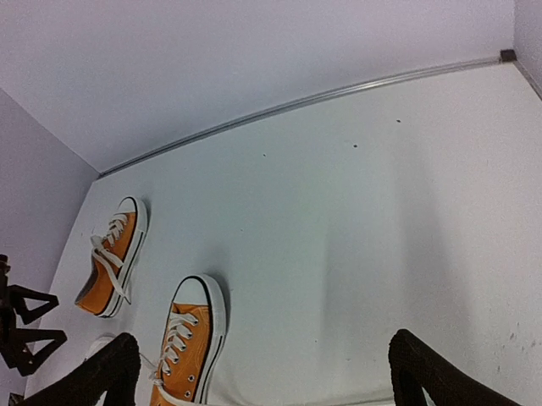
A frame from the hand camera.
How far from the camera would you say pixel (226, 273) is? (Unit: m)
About 0.392 metres.
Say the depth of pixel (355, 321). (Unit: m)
I'd say 0.279 metres.
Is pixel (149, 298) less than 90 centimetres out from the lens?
Yep.
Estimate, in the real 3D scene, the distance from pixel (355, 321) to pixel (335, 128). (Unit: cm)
Approximately 29.3 centimetres.
